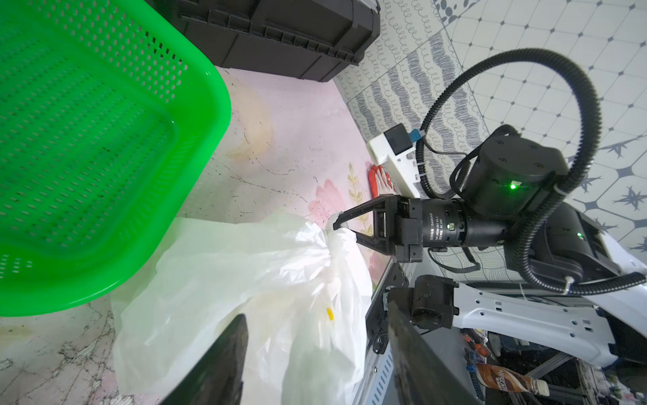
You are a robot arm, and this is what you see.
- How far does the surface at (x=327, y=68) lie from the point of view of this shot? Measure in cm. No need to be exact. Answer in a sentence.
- The camera sees the surface at (x=327, y=68) at a depth of 51 cm.
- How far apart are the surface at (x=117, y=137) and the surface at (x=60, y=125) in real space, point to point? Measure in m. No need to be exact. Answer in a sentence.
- The Euclidean distance from the surface at (x=117, y=137) to the surface at (x=60, y=125) measures 0.05 m.
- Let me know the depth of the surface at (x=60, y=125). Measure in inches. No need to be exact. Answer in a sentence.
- The surface at (x=60, y=125) appears at a camera distance of 9 in.
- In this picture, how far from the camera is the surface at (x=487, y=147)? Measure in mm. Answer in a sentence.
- The surface at (x=487, y=147) lies at roughly 221 mm from the camera.
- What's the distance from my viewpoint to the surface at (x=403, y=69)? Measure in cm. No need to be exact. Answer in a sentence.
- From where the picture was taken, the surface at (x=403, y=69) is about 58 cm away.
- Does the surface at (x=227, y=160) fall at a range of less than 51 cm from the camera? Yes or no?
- Yes.
